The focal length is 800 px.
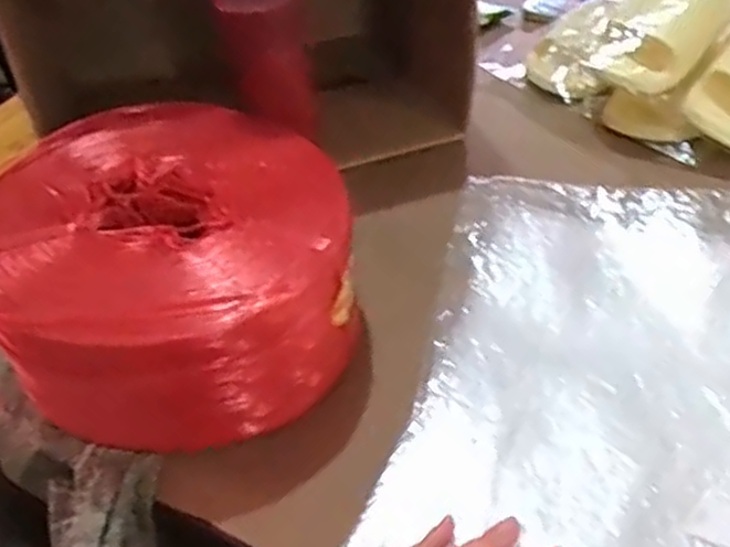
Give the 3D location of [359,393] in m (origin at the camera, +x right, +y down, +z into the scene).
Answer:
(-0.004, 0.090, 0.599)

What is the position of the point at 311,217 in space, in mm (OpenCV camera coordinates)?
(-38, -40, 567)

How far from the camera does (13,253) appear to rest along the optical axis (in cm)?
57.5

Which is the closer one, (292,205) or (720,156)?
(292,205)

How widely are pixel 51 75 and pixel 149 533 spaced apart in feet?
1.73

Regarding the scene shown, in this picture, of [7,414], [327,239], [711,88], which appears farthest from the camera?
[711,88]

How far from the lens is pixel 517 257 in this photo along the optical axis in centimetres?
60.8

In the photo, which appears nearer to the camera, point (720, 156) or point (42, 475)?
point (42, 475)

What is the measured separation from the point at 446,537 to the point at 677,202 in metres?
0.34

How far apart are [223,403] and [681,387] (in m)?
0.31

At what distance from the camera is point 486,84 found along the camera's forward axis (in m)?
0.92

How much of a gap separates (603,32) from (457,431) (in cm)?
49.6

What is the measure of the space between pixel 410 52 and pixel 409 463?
0.54m

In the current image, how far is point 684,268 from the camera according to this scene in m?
0.59

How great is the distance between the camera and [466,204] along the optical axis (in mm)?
656

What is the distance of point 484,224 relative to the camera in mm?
627

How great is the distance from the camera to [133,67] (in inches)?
37.61

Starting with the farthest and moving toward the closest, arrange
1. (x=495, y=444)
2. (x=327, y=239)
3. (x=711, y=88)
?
(x=711, y=88) → (x=327, y=239) → (x=495, y=444)

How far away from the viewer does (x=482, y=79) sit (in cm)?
92.2

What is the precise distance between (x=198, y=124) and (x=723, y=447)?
48.4 centimetres

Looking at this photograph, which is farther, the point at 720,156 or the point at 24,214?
the point at 720,156

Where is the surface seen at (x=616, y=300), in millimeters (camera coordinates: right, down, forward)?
(185, 20, 584)

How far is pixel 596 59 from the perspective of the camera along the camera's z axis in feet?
2.66
